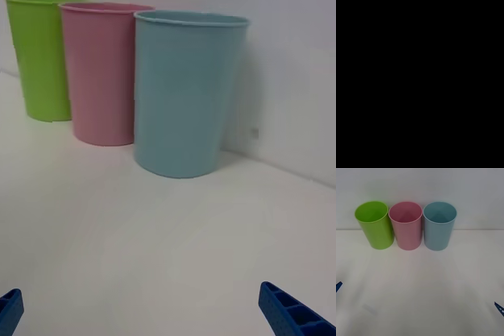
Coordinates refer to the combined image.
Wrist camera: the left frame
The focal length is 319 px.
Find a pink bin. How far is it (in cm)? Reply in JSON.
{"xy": [101, 75], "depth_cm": 52.2}
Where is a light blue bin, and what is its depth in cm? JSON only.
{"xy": [184, 98], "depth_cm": 44.0}
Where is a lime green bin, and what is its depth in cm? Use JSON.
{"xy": [35, 58], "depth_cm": 60.9}
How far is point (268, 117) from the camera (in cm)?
53.6
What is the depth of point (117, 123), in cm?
57.5
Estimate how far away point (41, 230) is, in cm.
39.5
